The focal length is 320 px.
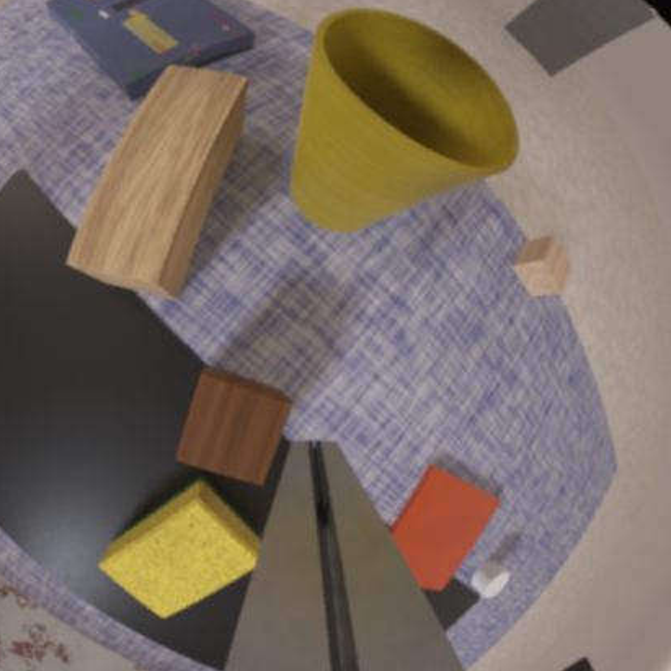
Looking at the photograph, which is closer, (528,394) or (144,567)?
(144,567)

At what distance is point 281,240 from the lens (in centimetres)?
18.1

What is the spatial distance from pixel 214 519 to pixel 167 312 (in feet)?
0.379

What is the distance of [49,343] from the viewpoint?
133 mm

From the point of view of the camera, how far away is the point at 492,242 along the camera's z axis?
236 millimetres

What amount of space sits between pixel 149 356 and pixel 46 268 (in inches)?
3.60

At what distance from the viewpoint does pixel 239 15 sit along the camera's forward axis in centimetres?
17.2

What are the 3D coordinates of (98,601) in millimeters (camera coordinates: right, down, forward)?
(-172, 197, 127)

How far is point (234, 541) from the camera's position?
0.136 metres

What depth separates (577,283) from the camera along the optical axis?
53.84 inches

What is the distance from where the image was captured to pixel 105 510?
139 millimetres

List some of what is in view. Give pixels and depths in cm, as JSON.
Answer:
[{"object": "tile", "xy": [441, 526], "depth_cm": 21.0}, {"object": "cube", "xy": [542, 266], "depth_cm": 21.6}, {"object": "block", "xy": [234, 425], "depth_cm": 12.9}, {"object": "cylinder", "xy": [490, 578], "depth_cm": 22.0}, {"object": "sponge", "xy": [183, 549], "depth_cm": 12.7}, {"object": "cup", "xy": [410, 97], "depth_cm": 13.4}]

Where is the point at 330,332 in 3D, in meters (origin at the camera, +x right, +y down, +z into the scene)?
(-0.003, -0.002, 0.189)

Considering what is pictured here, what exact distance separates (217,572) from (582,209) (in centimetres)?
225.6

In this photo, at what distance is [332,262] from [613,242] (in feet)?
8.280

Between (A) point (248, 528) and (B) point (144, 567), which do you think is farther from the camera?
(A) point (248, 528)

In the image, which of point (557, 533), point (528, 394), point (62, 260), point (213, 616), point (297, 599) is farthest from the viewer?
point (557, 533)

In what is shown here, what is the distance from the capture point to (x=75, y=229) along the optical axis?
0.456 feet
